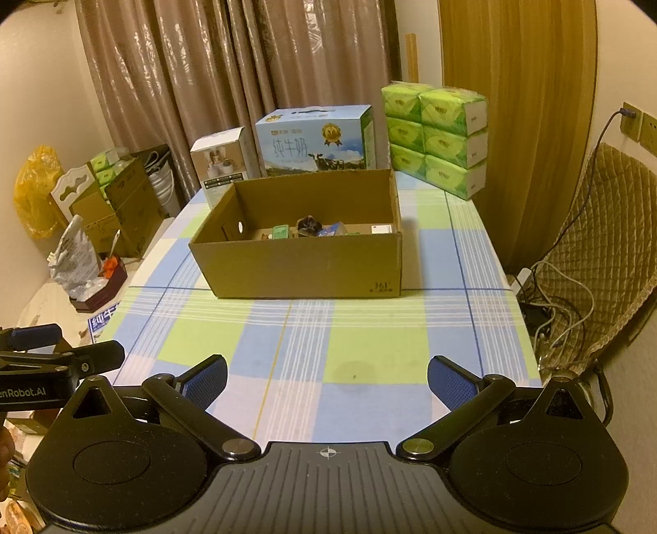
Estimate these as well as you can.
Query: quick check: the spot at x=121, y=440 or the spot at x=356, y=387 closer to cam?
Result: spot at x=121, y=440
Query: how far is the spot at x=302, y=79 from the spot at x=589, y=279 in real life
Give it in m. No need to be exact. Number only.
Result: 1.50
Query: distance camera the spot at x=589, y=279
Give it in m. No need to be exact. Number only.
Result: 0.62
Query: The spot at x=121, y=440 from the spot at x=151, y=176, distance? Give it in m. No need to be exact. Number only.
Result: 1.73
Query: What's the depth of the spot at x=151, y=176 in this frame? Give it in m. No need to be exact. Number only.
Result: 1.39
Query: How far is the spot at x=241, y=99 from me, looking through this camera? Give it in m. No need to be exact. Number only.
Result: 1.35
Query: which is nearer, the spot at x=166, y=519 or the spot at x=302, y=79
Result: spot at x=166, y=519
